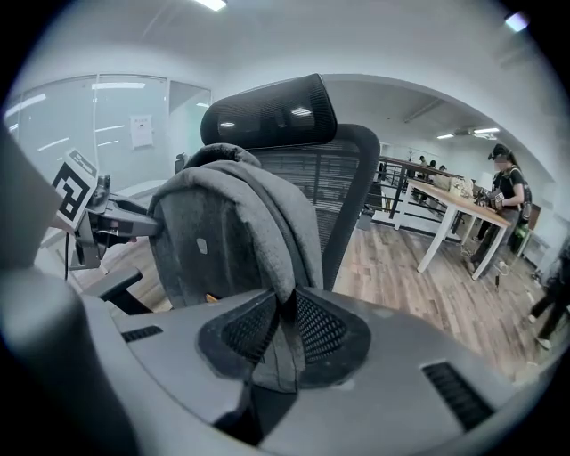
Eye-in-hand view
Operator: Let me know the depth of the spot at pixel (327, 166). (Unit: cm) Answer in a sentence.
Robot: The depth of the spot at pixel (327, 166) is 27 cm.
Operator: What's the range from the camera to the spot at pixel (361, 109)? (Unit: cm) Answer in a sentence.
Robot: The camera sees the spot at pixel (361, 109) at a depth of 327 cm.
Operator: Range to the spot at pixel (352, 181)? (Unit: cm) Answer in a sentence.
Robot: In this image, the depth of the spot at pixel (352, 181) is roughly 25 cm.
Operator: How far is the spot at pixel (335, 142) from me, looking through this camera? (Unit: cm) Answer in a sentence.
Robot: The distance from the camera to the spot at pixel (335, 142) comes out to 26 cm.
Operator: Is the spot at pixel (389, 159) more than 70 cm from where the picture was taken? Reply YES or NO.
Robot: YES
